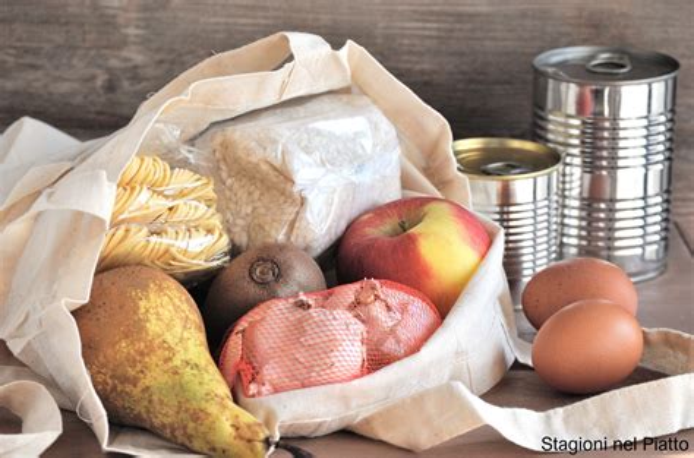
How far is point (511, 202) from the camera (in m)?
0.978
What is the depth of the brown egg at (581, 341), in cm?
84.2
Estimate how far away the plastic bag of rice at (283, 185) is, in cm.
91.0
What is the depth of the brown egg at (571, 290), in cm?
89.6
